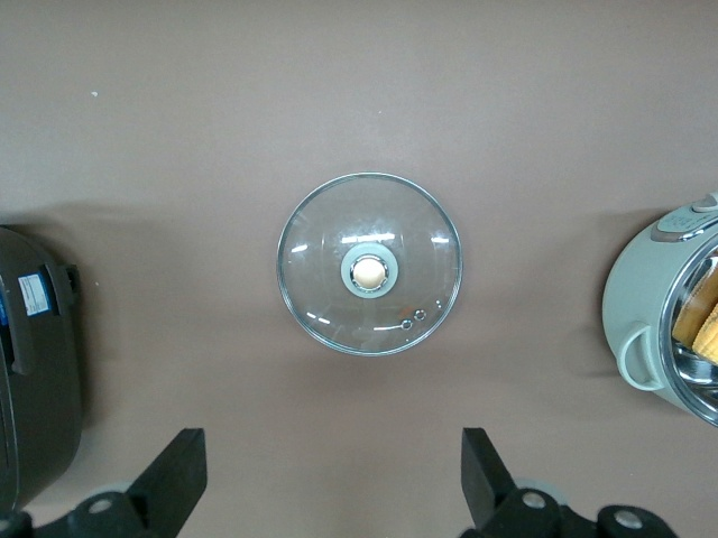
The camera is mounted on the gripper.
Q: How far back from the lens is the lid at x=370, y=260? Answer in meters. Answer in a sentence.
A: The lid at x=370, y=260 sits 0.534 m from the camera.
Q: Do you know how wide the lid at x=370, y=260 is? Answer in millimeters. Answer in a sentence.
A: Measured across, the lid at x=370, y=260 comes to 239 mm.
